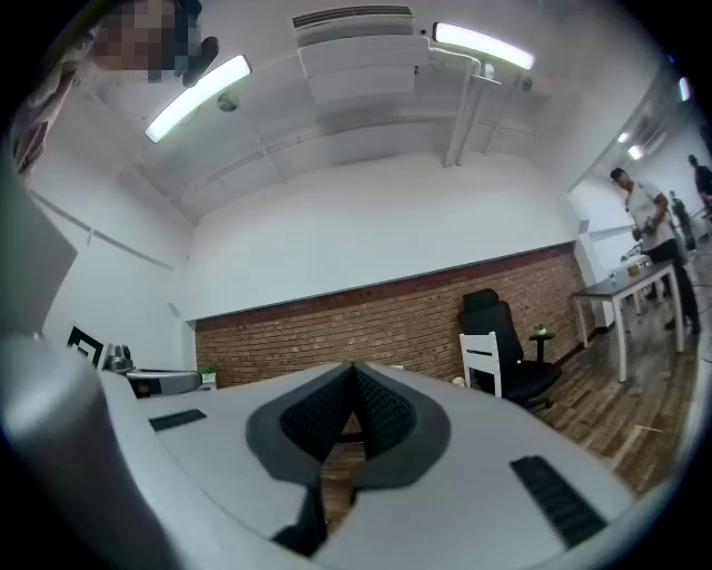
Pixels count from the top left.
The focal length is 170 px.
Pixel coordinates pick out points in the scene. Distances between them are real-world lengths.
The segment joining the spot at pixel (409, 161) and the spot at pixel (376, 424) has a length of 239 centimetres.
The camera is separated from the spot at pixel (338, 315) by 152 centimetres.
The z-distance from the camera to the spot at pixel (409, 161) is 179 centimetres.
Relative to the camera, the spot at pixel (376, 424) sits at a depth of 8 centimetres.
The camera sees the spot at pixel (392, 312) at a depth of 147 centimetres.
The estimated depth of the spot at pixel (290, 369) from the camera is 142 centimetres.
